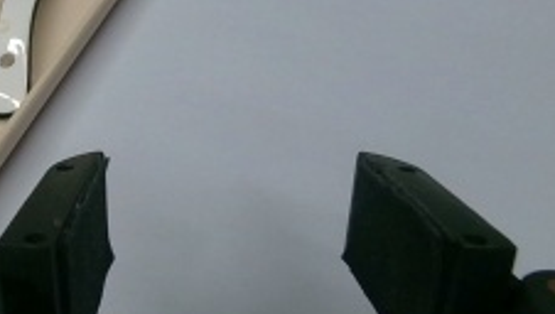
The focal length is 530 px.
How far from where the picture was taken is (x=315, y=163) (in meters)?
0.177

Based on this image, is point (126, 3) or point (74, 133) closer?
point (74, 133)

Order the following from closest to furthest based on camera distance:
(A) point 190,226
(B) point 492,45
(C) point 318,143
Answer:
1. (A) point 190,226
2. (C) point 318,143
3. (B) point 492,45

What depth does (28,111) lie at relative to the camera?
172mm

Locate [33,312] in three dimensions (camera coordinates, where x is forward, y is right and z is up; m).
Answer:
(0.069, -0.034, -0.022)

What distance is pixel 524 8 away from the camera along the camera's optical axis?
0.227m

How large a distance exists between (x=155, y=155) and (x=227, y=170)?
0.025 meters

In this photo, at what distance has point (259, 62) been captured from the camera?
0.202m

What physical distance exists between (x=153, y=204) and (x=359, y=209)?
81 mm

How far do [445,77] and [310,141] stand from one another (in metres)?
0.057

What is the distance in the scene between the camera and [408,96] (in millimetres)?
196

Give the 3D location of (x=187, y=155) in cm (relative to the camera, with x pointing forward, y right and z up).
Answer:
(17.5, -3.0, 0.0)

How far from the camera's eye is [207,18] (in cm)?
21.5

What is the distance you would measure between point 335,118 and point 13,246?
0.446 feet

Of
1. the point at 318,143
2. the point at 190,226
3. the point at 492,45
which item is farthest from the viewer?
the point at 492,45

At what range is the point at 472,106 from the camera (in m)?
0.195

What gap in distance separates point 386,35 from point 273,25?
4.3 centimetres

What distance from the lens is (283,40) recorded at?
0.689 feet

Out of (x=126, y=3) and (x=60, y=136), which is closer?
(x=60, y=136)

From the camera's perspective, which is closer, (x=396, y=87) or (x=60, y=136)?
(x=60, y=136)

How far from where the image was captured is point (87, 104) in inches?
7.30

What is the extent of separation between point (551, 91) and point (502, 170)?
4.1cm

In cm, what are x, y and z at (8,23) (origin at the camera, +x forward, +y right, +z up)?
(18.8, -10.1, 5.1)
